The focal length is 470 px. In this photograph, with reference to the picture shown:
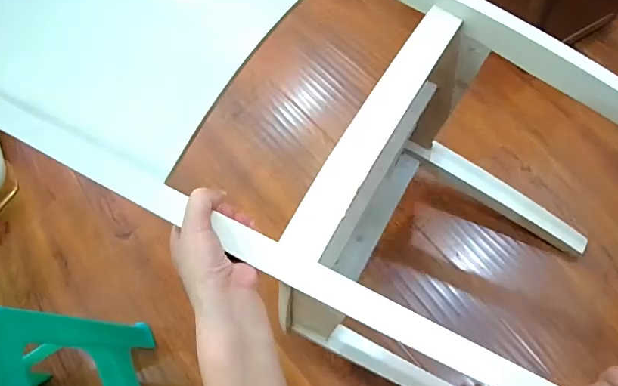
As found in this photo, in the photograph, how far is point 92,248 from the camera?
979 mm

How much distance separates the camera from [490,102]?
0.956 m

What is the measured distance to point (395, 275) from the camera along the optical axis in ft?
2.780

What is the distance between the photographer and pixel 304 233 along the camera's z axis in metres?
0.399

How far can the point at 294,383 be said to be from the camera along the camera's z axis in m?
0.786

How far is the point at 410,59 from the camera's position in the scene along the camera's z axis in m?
0.469

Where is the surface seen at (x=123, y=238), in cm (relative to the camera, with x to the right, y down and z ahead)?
(-41.7, 8.3, 98.5)

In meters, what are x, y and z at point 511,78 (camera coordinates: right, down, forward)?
(0.440, -0.280, 0.967)

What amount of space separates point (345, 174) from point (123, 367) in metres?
0.530

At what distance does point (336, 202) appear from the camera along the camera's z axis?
41.1 cm

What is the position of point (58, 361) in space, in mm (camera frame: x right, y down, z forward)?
(-582, 338, 897)

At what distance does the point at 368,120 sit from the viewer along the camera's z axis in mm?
439

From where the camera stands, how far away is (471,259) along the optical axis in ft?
2.757
